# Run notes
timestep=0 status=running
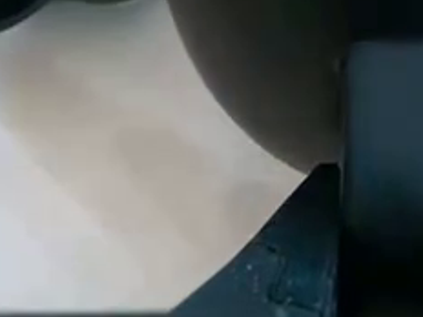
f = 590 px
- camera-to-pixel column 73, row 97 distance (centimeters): 25.2
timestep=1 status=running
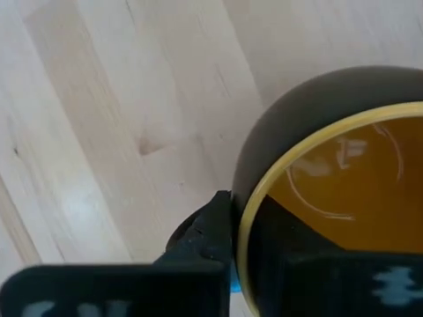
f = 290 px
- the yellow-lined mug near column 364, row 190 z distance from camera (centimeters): 14.5
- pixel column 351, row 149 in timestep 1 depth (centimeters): 14.5
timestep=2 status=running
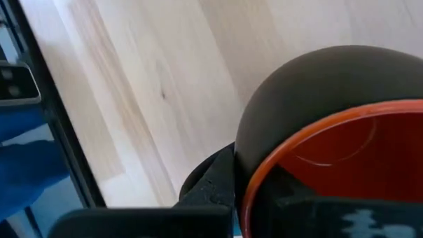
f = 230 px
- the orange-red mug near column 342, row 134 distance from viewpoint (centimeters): 13.0
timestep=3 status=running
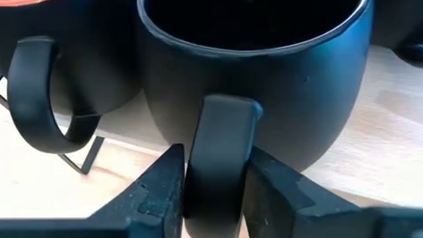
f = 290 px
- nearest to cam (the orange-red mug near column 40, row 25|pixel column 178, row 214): pixel column 178, row 214
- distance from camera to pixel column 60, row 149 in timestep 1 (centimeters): 22.8
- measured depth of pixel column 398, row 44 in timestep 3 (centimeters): 20.5
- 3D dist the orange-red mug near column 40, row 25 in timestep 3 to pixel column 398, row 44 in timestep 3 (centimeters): 21.7
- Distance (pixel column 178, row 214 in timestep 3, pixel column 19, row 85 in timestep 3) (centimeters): 8.3
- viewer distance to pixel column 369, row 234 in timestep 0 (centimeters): 7.9
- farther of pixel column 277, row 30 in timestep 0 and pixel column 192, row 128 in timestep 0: pixel column 192, row 128 in timestep 0
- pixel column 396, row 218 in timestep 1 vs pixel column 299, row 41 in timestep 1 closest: pixel column 396, row 218 in timestep 1
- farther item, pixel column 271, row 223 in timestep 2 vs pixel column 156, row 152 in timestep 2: pixel column 156, row 152 in timestep 2
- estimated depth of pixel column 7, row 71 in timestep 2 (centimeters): 22.6
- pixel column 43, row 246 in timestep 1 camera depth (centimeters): 25.5
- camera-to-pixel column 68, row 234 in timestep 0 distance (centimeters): 22.6
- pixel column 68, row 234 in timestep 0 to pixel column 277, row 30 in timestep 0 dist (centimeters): 15.1
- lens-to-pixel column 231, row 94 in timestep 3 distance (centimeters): 9.9
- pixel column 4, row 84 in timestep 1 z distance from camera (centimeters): 23.1
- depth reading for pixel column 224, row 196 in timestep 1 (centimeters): 10.3
